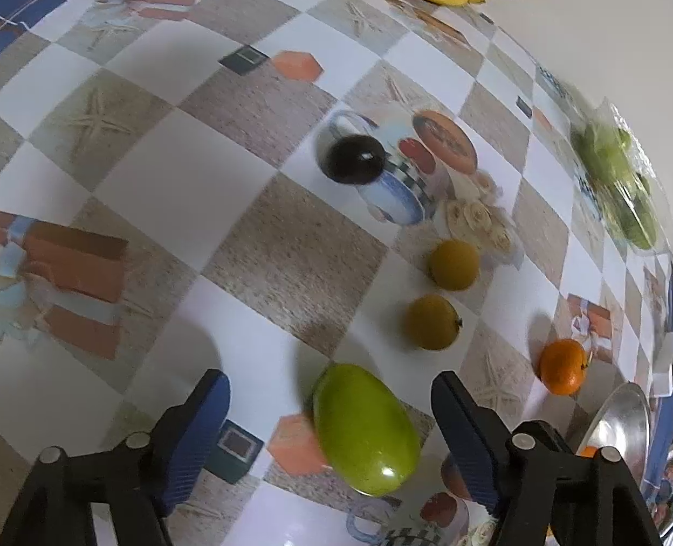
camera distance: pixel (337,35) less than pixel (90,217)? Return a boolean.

false

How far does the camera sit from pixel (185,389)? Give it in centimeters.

11.7 centimetres

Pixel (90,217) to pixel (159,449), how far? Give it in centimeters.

10.9 centimetres

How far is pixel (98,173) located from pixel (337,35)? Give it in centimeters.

17.5 centimetres

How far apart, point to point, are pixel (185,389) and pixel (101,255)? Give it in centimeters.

6.8 centimetres

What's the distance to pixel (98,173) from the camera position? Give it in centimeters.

12.1 centimetres

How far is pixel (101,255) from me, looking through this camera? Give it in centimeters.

11.5 centimetres

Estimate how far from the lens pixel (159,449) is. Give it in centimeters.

6.3 centimetres

